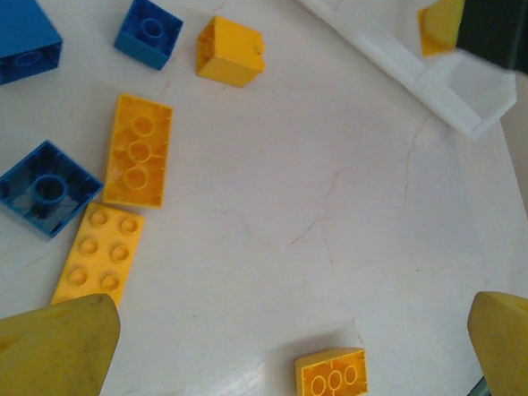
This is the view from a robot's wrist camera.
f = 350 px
> Sideways, where's the orange lego located at (330, 374) compared to the fingertips, in centimetres?
right by 2.9 cm
> how far in front of the tool tip is the orange lego located at (330, 374), along the approach
Give it in centimetres.
approx. 9.7 cm
> gripper cam: up or down to line up with the orange lego located at (330, 374)?
down
